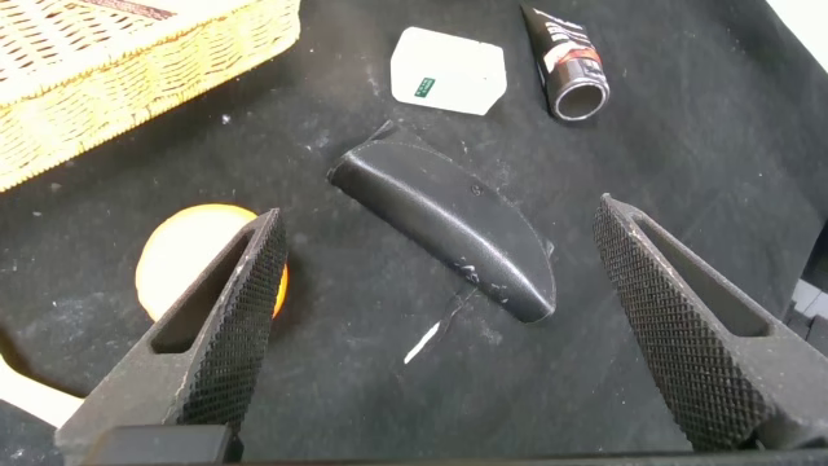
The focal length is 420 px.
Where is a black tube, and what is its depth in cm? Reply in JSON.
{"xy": [568, 58], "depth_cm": 35.6}
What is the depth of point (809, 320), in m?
0.512
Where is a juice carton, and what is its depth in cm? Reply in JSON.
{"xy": [448, 71], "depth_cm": 30.1}
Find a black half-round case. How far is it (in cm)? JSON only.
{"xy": [445, 227], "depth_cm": 27.3}
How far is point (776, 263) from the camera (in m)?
0.426
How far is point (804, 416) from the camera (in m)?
0.065
